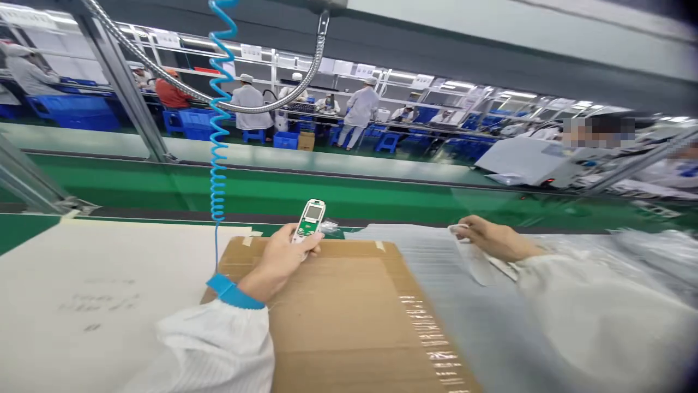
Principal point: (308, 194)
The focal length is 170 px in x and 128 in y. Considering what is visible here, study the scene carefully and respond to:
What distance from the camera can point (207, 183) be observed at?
2.634 feet

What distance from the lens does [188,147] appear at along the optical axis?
163.4cm

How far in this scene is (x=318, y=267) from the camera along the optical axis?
31.1 centimetres

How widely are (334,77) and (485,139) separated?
5.872 m

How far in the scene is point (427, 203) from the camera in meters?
1.313

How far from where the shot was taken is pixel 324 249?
35.7cm

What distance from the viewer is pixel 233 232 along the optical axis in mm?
372

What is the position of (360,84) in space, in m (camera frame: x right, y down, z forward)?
(0.946, -2.679, 3.115)

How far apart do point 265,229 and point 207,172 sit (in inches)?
22.33

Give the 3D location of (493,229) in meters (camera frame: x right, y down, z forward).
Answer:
(0.335, 0.083, 0.308)

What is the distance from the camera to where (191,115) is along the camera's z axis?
9.906ft

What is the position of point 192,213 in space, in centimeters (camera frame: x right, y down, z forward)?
(-48.5, 10.1, 70.7)

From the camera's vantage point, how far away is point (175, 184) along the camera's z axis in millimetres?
750

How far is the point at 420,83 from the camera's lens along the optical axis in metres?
3.285
